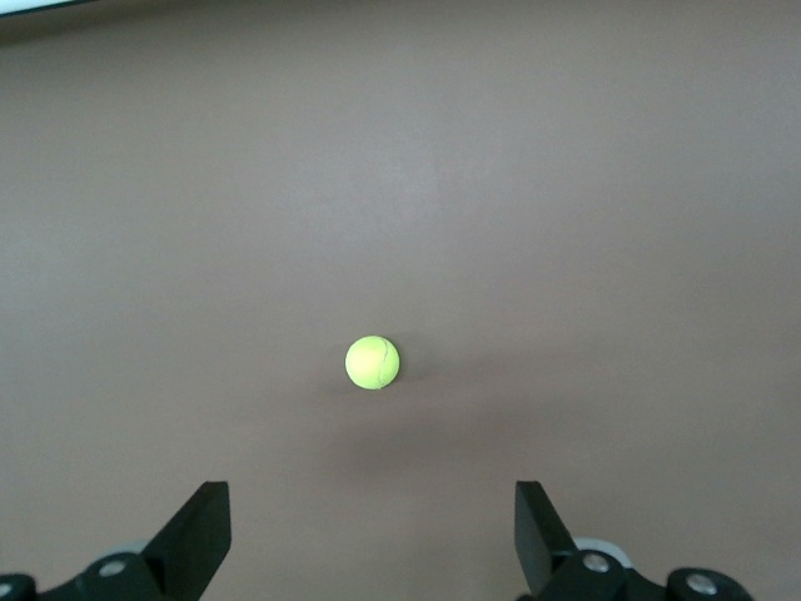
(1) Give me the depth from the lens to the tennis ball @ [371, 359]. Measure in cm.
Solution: From the lens, the tennis ball @ [371, 359] is about 58.0 cm away.
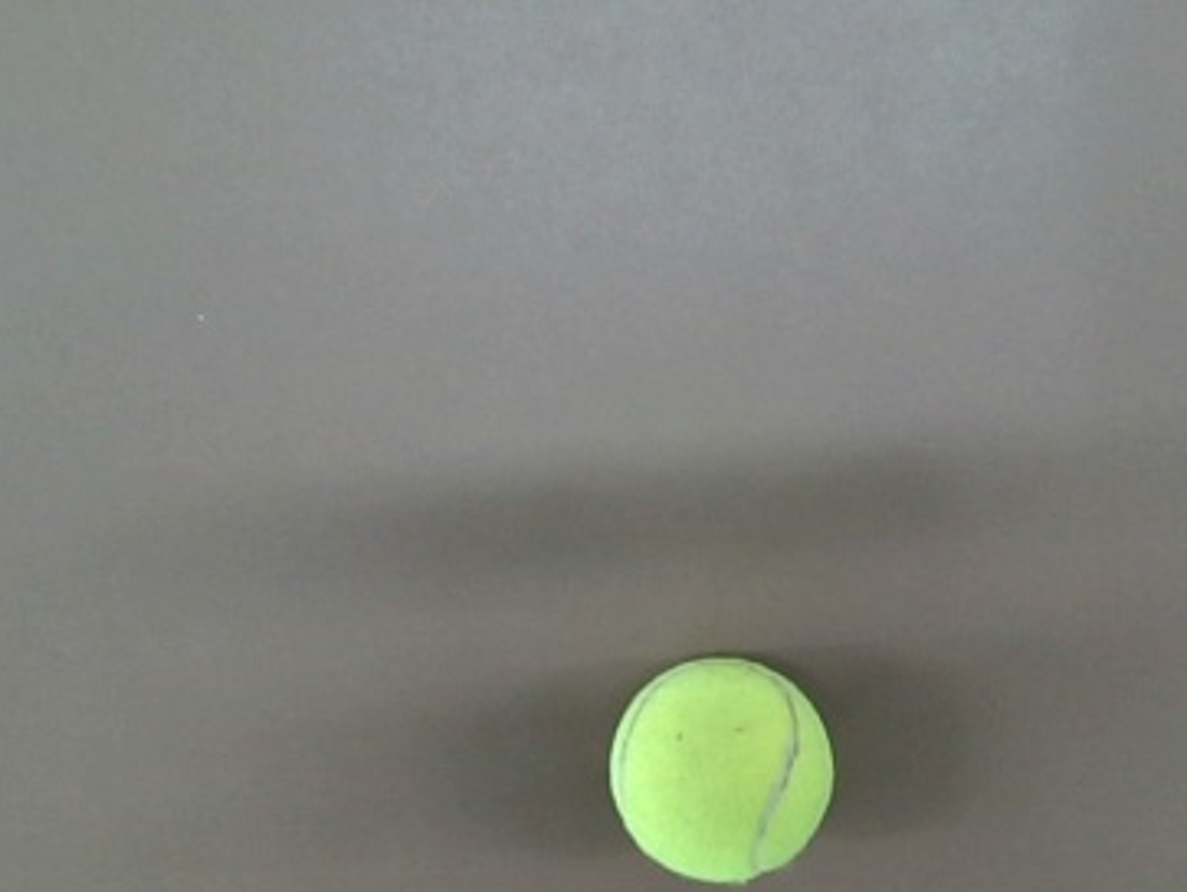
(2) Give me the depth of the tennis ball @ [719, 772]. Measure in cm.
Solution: From the lens, the tennis ball @ [719, 772] is about 35.6 cm away.
